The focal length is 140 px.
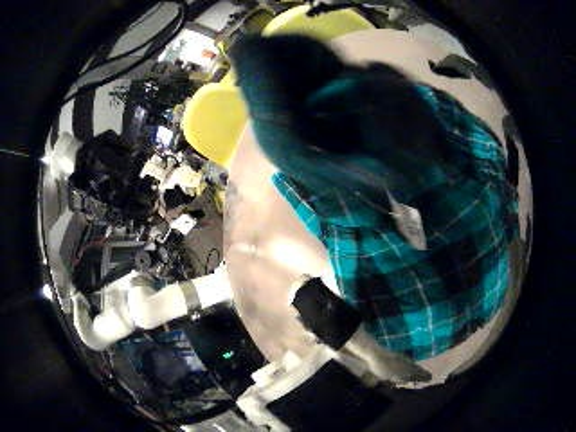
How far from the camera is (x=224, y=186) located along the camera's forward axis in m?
1.34

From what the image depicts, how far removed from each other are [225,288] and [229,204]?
0.27 metres

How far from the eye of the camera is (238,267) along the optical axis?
277 mm

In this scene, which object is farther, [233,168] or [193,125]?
[193,125]

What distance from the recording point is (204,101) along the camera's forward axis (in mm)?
500

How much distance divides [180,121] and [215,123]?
35.92 inches

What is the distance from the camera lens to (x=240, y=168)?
0.908 ft

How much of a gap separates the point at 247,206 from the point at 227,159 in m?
0.71

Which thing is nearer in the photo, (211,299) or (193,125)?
(211,299)

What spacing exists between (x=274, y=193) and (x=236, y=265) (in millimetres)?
185

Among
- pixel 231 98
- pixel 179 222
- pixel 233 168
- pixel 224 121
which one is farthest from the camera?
pixel 224 121

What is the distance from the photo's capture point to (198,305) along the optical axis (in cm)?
29.2

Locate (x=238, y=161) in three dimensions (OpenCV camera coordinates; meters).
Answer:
(-0.101, -0.115, 0.283)

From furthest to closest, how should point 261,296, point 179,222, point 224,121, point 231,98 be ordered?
point 224,121 > point 231,98 > point 261,296 > point 179,222

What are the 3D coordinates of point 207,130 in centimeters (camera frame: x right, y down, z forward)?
(-43.3, -46.8, 63.4)

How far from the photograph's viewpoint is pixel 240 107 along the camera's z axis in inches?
23.67

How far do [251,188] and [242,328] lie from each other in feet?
1.61

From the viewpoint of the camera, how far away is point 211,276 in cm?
38.2

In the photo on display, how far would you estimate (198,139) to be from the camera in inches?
25.16

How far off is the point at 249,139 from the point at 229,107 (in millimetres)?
565

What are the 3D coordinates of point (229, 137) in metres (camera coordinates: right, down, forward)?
(-0.334, -0.460, 0.733)

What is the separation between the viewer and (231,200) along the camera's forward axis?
0.29m
